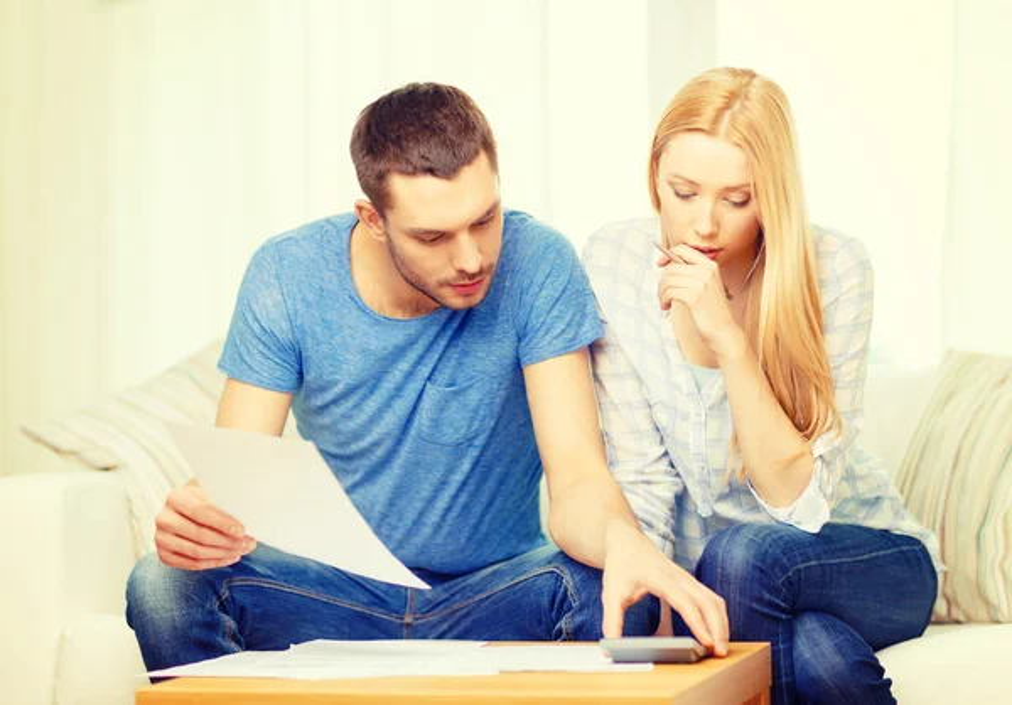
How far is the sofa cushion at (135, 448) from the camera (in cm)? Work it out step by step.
Edge pixels: (22, 432), (223, 342)
True size ≈ 28.4 cm
Size in the image = √((223 − 22)² + (432 − 342)²) = 220 px
Focal length ≈ 3090 px
Distance = focal length × true size ÷ size in the image = 3090 × 28.4 ÷ 220 = 398.9 cm
